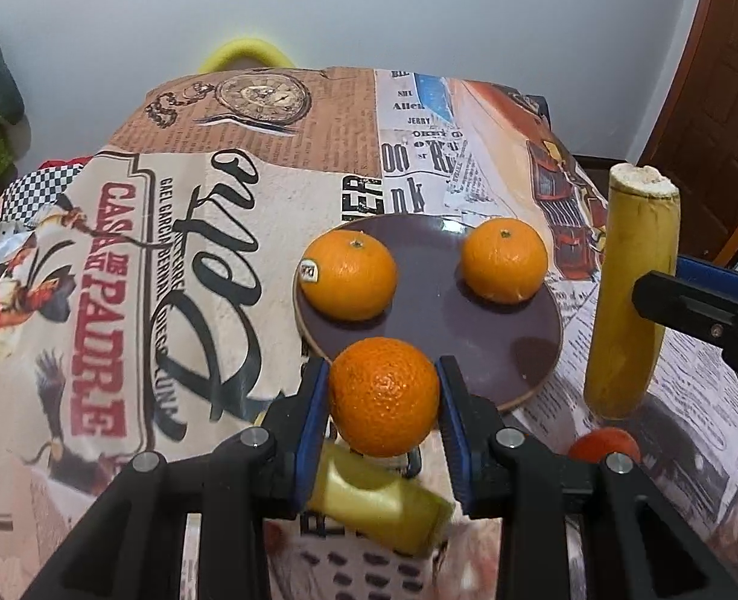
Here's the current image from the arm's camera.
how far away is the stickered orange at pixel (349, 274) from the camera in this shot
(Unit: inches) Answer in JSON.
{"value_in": 8.6}
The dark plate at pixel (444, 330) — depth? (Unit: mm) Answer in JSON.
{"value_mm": 253}
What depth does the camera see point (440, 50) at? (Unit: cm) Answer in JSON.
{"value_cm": 109.2}
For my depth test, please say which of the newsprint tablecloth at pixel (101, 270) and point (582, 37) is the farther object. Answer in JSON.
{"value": "point (582, 37)"}
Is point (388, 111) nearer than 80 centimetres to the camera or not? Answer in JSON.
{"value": true}
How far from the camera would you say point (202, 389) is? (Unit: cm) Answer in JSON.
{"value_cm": 20.1}
